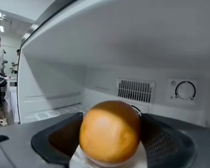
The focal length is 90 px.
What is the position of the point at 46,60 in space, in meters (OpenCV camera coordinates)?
(-0.145, -0.054, 0.201)

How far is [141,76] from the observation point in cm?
21.5

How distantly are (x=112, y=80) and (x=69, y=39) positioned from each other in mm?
199

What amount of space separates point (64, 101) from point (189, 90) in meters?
0.327

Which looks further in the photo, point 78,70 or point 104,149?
point 78,70

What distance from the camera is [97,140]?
2.89 inches

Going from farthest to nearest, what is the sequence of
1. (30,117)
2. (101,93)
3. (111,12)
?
(101,93)
(30,117)
(111,12)

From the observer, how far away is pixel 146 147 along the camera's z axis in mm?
79

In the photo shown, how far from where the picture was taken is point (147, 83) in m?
0.208

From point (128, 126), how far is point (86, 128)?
36 millimetres

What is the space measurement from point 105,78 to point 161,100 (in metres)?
0.164

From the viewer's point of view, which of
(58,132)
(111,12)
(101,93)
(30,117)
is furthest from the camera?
(101,93)

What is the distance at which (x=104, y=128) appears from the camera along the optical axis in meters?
0.073

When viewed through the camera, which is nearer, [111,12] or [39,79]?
[111,12]

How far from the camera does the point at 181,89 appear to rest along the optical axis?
16.3cm

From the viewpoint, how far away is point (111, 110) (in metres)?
0.082

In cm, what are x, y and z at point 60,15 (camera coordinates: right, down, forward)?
(-3.0, -4.3, 4.6)

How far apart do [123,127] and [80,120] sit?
4.4cm

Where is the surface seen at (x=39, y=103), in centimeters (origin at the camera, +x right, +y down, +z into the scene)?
(-16.8, 5.5, 21.3)

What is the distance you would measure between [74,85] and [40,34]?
9.08 inches

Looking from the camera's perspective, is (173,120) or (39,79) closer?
(173,120)

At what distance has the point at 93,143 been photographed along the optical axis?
0.074 meters

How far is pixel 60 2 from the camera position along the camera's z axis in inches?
1.80
